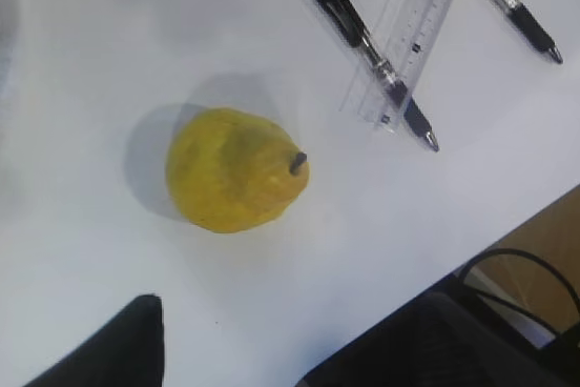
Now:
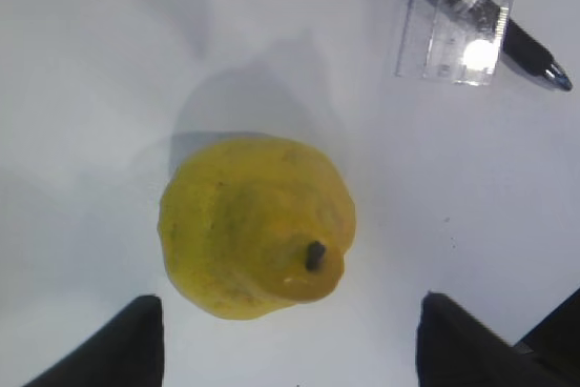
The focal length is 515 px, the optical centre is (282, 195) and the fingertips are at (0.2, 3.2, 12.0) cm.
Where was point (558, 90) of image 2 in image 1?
[430, 151]
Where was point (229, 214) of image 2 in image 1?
[240, 136]
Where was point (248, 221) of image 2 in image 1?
[255, 140]
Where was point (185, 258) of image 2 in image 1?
[197, 164]
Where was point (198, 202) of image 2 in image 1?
[215, 130]
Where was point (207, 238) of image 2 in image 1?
[219, 151]
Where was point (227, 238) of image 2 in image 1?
[237, 149]
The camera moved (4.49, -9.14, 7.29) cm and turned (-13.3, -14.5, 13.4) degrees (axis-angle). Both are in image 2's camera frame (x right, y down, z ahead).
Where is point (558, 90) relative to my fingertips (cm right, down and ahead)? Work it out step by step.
Match in image 1: (430, 151)
Lens distortion: small
Corrected for the turn = (430, 151) rotated by (13.3, 14.5, -13.4) degrees = (566, -44)
Shift in y = -44 - 90 = -134 px
Pixels from centre = -44 - 195 = -239 px
Depth = (focal length * move down - pixels from centre * move ahead) / shift = (515 * (-9.14) - (-239) * 7.29) / (-134) = (-4707.1 - (-1742.31)) / (-134) = -2964.79 / (-134) = 22.1 cm
Right of the camera ~ 11.6 cm
Down from the camera ~ -4.4 cm
From the fingertips = (right, down, depth) - fingertips = (11.6, -4.4, 22.1) - (0.2, 3.2, 12.0) = (11.4, -7.6, 10.1) cm
Between the fingers? no
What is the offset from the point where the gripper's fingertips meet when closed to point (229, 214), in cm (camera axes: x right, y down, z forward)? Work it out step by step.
Match in image 1: (240, 136)
Lens distortion: small
Corrected for the turn = (240, 136) rotated by (13.3, 14.5, -13.4) degrees = (344, 5)
Shift in y = 5 - 214 = -209 px
Pixels from centre = 5 - 195 = -190 px
Depth = (focal length * move down - pixels from centre * move ahead) / shift = (515 * (-9.14) - (-190) * 7.29) / (-209) = (-4707.1 - (-1385.1)) / (-209) = -3322 / (-209) = 15.9 cm
Right of the camera = (x - centre x) * depth / focal length = (229 - 282) * 15.9 / 515 = -1.6 cm
Down from the camera = (y - centre y) * depth / focal length = (214 - 195) * 15.9 / 515 = 0.6 cm
From the fingertips = (right, down, depth) - fingertips = (-1.6, 0.6, 15.9) - (0.2, 3.2, 12.0) = (-1.8, -2.6, 3.9) cm
Between the fingers? no
